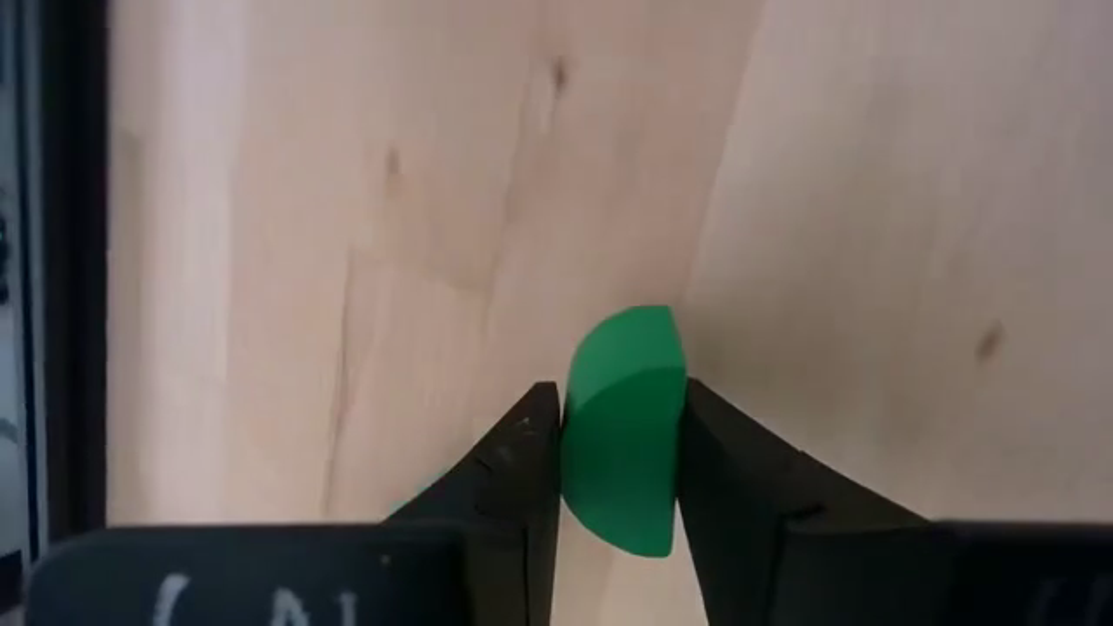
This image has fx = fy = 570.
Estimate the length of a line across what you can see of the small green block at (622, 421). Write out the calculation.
Real size ≈ 4.6 cm
Edges: (611, 543), (634, 306)
Size in the image = √((634 − 611)² + (543 − 306)²) = 238 px
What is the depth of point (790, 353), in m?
0.109
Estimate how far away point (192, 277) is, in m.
0.178
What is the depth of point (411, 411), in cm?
15.0
